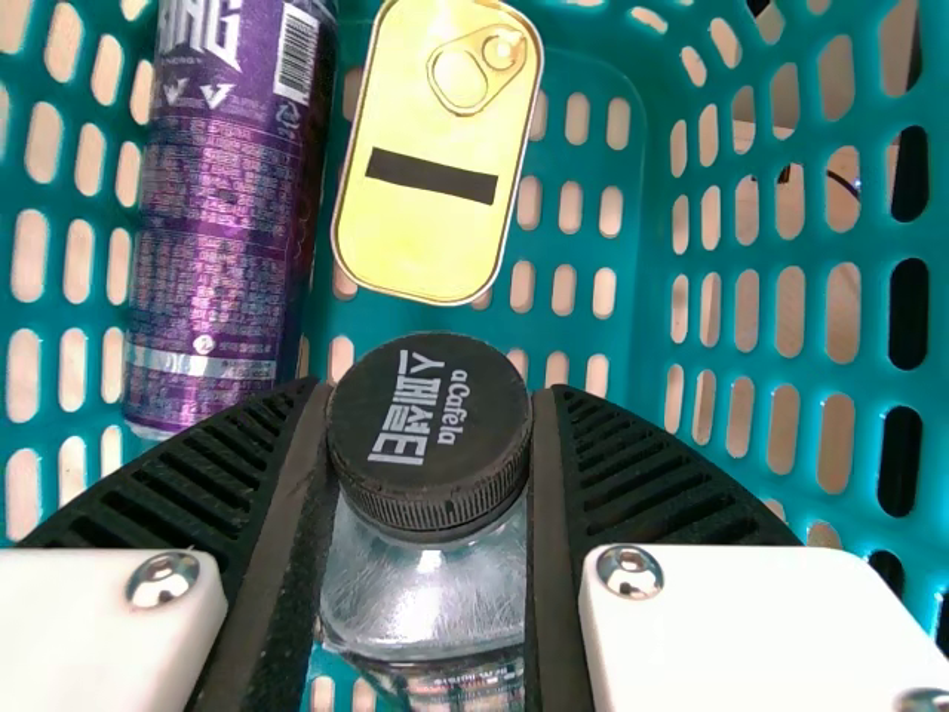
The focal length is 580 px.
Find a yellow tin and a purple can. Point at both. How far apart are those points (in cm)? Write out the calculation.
Yellow tin: pixel (438, 147), depth ≈ 17.8 cm
Purple can: pixel (227, 224), depth ≈ 16.7 cm
Gap across the image ≈ 6.6 cm
Depth gap = 17.8 - 16.7 = 1.1 cm
Total distance = √(gap across the image² + depth gap²) = √(6.6² + 1.1²) = 6.7 cm
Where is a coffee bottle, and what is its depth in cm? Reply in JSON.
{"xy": [423, 585], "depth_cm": 10.7}
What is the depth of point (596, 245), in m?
0.240
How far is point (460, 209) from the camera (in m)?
0.181
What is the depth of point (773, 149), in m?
0.171
